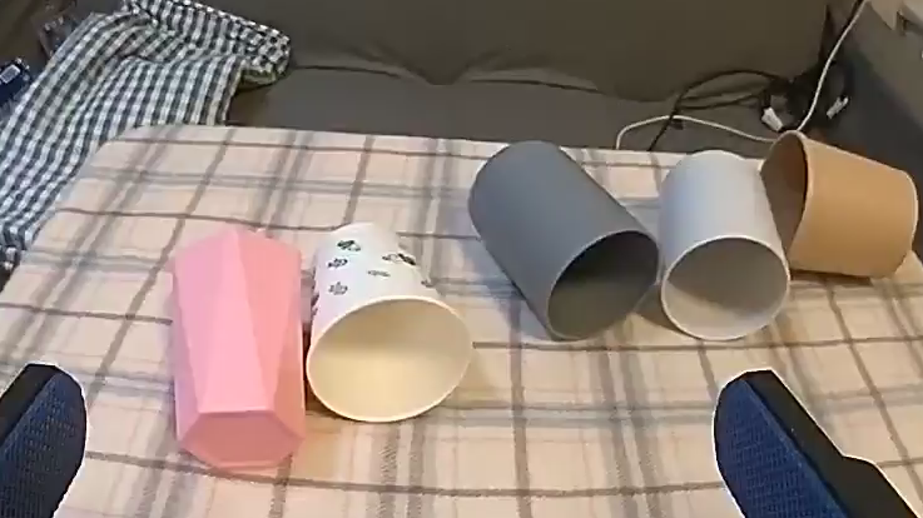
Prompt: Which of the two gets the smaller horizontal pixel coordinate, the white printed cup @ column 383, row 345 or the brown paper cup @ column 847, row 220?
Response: The white printed cup.

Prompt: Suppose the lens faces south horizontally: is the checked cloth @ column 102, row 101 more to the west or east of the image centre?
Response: East.

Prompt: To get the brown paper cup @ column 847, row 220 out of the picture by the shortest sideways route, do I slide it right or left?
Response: Right.

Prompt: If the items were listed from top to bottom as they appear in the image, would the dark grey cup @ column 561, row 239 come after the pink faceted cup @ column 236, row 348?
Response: No.

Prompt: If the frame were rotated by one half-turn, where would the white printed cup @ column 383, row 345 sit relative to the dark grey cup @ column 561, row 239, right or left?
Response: Right.

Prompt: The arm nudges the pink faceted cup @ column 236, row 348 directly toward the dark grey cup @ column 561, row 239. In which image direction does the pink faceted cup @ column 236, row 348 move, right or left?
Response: Right.

